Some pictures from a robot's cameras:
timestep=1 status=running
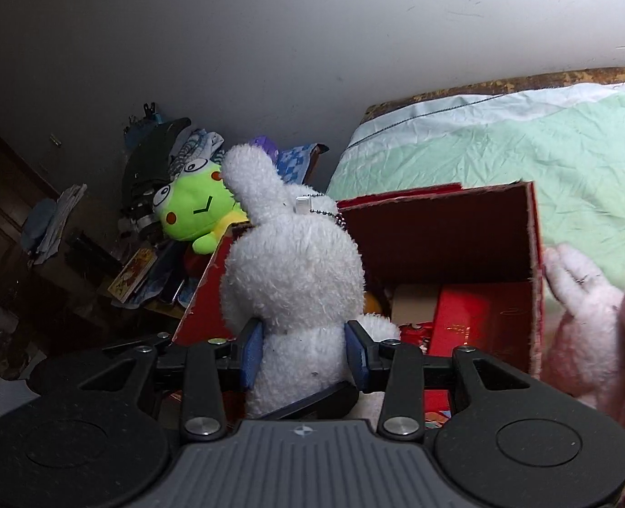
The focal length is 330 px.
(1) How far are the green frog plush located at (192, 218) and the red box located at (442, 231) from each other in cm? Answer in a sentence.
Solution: The vector from the green frog plush located at (192, 218) to the red box located at (442, 231) has a length of 39.0 cm.
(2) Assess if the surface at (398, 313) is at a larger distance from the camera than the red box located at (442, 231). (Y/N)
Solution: Y
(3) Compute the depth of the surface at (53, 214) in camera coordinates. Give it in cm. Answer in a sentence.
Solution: From where the picture was taken, the surface at (53, 214) is about 104.3 cm away.
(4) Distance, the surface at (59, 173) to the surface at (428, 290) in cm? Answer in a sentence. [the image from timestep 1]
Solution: distance from the surface at (59, 173) to the surface at (428, 290) is roughly 224.3 cm
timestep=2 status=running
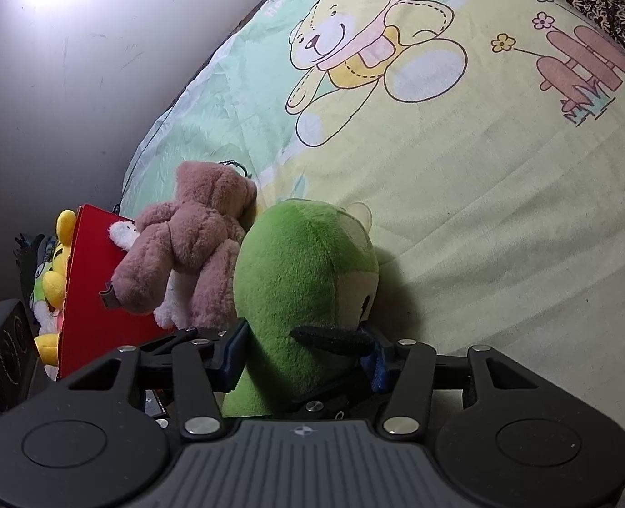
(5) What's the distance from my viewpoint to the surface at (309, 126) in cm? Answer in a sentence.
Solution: The camera sees the surface at (309, 126) at a depth of 28.5 cm.
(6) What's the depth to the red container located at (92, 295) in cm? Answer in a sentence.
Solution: The camera sees the red container located at (92, 295) at a depth of 28.6 cm.
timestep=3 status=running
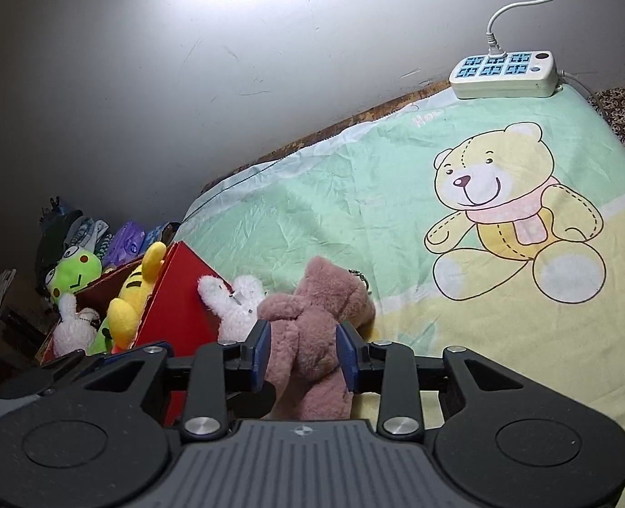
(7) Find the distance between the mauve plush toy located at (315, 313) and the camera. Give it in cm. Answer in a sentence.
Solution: In this image, the depth of the mauve plush toy located at (315, 313) is roughly 25.8 cm.
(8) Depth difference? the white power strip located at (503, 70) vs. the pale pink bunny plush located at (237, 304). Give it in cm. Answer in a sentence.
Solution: The white power strip located at (503, 70) is more remote from the camera than the pale pink bunny plush located at (237, 304) by 6.3 cm.
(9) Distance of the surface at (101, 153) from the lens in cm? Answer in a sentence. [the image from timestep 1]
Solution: By my estimate, the surface at (101, 153) is 126.0 cm from the camera.
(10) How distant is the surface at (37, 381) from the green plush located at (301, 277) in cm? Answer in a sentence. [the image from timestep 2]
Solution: The straight-line distance between the green plush located at (301, 277) and the surface at (37, 381) is 13.8 cm.
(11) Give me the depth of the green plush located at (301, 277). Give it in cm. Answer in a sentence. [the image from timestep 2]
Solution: Relative to the camera, the green plush located at (301, 277) sits at a depth of 12.7 cm.
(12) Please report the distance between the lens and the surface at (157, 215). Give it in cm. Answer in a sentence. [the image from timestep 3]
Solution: From the lens, the surface at (157, 215) is about 94.6 cm away.
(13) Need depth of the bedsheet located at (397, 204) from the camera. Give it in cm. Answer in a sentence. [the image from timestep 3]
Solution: The estimated depth of the bedsheet located at (397, 204) from the camera is 39.1 cm.
